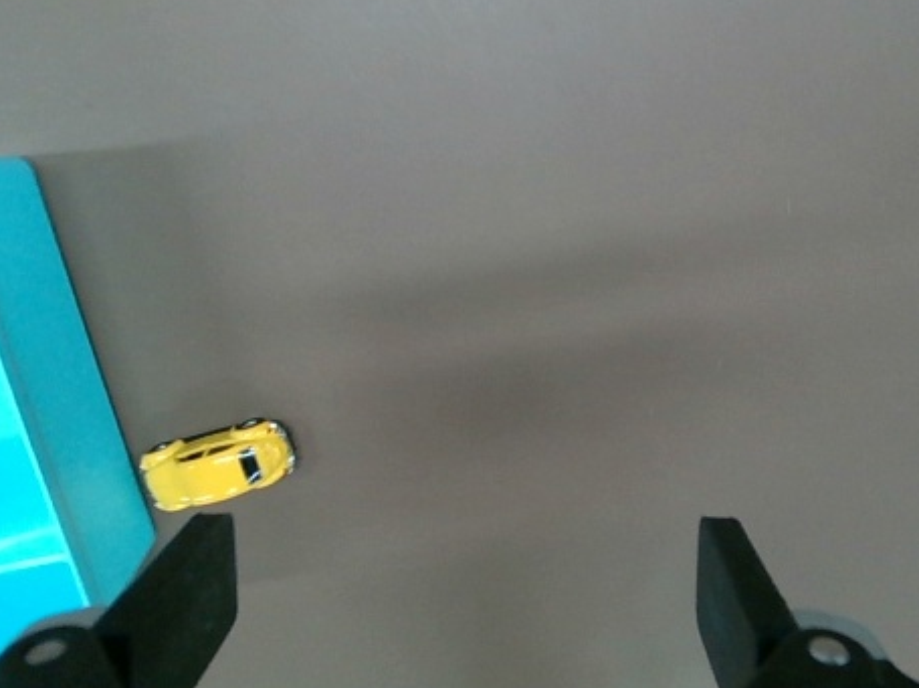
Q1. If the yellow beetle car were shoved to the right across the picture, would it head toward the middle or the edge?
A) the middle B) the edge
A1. A

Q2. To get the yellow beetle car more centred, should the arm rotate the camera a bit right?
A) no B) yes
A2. A

